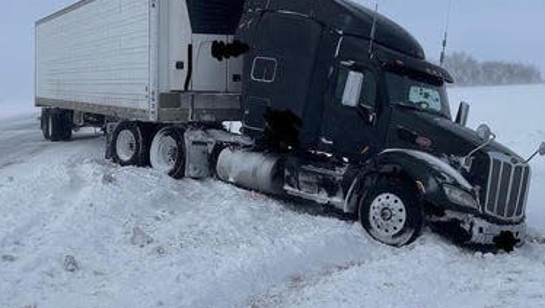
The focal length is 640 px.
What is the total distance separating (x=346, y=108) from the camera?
30.8 ft

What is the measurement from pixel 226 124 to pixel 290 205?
3964 millimetres

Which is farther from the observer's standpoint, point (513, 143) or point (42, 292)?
point (513, 143)

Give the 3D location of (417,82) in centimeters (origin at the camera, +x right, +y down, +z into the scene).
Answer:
(214, -106, 933)

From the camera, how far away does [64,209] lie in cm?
920

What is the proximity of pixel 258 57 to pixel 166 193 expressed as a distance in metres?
2.76

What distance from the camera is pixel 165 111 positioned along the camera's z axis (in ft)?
39.5

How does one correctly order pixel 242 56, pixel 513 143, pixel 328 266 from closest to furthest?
pixel 328 266 → pixel 242 56 → pixel 513 143

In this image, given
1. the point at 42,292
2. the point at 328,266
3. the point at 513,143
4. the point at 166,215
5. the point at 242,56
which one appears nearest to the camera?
the point at 42,292

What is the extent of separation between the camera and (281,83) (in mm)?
10398

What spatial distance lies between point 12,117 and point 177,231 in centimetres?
3957

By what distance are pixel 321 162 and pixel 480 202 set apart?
274 centimetres

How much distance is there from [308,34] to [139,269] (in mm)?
4855

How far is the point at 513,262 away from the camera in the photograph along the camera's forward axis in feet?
25.1

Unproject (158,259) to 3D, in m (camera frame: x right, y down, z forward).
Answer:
(-1.28, 1.17, 7.23)

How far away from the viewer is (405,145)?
344 inches

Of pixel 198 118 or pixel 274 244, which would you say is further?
pixel 198 118

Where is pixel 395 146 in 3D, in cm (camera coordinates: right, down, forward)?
(171, -11, 881)

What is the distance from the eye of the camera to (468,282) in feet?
22.6

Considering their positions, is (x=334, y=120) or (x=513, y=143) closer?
(x=334, y=120)

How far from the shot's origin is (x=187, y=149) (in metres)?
12.1

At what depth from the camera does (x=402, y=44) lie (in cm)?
957

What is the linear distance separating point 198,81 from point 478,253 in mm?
6393
